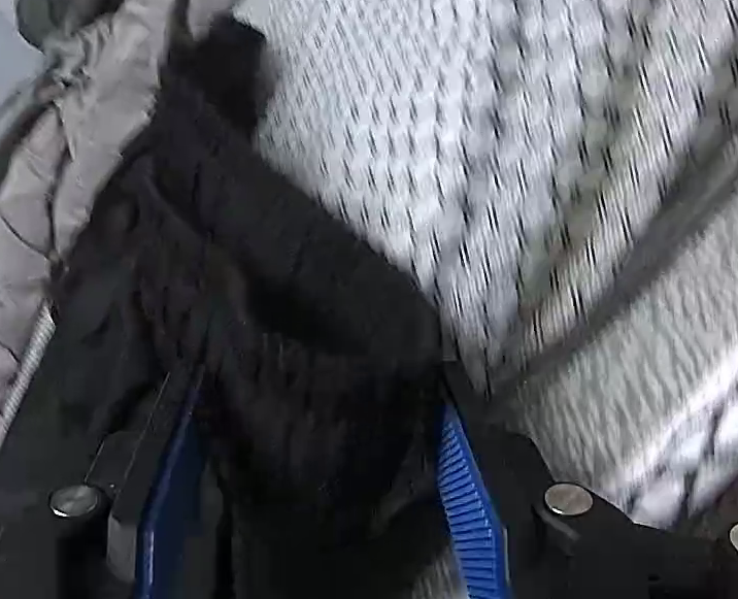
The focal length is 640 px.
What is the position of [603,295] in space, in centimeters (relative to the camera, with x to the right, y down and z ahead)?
(5.3, 0.0, 13.6)

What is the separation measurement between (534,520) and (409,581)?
84 millimetres

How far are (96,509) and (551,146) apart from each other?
0.108m

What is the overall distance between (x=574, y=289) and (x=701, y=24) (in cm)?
6.4

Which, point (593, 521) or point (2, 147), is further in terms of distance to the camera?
point (2, 147)

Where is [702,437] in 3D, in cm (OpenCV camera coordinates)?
(6.8, 3.0, 11.5)

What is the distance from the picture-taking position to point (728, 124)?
0.120 m

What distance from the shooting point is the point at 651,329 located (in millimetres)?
136

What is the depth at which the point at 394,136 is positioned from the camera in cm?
16.3

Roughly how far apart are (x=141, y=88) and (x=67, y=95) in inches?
8.09

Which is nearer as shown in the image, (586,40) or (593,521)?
(593,521)

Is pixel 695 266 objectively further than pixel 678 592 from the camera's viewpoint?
Yes

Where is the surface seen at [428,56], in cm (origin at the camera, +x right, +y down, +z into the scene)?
(1.7, -6.5, 16.3)

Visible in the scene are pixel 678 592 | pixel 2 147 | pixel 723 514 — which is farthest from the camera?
pixel 2 147

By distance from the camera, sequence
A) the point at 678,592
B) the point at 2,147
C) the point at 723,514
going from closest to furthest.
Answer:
the point at 678,592 → the point at 723,514 → the point at 2,147

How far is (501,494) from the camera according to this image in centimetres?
8.6

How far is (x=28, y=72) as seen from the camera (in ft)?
5.766

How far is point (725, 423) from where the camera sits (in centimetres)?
11.2

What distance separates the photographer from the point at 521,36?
0.132 metres

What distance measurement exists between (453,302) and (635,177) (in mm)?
49

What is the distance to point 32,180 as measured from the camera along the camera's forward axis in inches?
33.37

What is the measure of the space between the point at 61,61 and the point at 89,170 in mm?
189

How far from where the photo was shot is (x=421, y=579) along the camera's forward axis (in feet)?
0.498
